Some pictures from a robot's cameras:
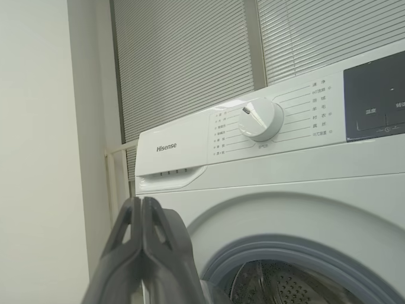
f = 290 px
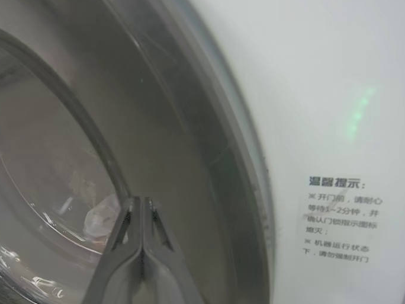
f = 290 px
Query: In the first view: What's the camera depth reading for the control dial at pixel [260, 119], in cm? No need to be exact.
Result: roughly 41 cm
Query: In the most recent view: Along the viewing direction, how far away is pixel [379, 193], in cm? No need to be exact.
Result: roughly 12 cm
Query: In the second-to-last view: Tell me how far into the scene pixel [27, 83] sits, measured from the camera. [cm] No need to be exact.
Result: roughly 148 cm
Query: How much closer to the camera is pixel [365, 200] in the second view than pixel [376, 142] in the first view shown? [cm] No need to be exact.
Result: 21 cm
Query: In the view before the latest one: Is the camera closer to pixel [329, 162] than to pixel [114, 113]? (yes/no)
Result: yes
